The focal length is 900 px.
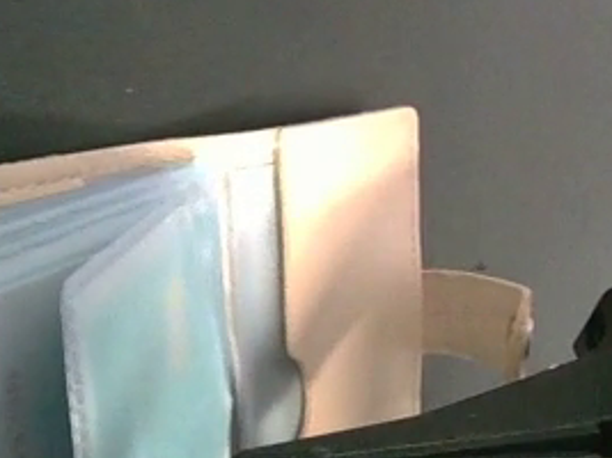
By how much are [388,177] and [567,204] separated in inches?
6.79

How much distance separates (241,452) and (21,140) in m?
0.065

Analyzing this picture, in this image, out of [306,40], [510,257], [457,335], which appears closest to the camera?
[306,40]

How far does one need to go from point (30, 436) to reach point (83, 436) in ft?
0.033

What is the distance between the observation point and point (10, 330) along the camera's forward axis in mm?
99

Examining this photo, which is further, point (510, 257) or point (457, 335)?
point (510, 257)

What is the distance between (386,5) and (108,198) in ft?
0.347

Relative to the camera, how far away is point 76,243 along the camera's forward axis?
110 mm

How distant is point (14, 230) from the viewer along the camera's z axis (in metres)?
0.106

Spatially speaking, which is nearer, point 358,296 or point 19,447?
point 19,447

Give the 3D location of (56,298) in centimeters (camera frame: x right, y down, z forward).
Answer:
(-2.9, 0.8, 10.4)

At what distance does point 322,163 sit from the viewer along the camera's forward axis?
170 mm

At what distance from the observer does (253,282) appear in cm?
15.5

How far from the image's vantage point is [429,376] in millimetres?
247

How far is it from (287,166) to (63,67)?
47 mm

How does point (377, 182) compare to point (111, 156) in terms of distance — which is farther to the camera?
point (377, 182)

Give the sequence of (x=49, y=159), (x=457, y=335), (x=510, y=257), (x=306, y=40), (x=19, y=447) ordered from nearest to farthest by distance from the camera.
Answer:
1. (x=19, y=447)
2. (x=49, y=159)
3. (x=306, y=40)
4. (x=457, y=335)
5. (x=510, y=257)

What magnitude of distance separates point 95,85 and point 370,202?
7.2 centimetres

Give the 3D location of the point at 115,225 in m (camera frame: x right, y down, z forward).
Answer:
(-0.025, 0.000, 0.117)

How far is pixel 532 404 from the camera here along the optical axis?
0.157 meters

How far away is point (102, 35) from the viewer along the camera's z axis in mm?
131

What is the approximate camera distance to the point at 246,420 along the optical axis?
15.5 centimetres

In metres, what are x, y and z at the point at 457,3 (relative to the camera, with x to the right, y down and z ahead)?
(0.040, -0.059, 0.239)
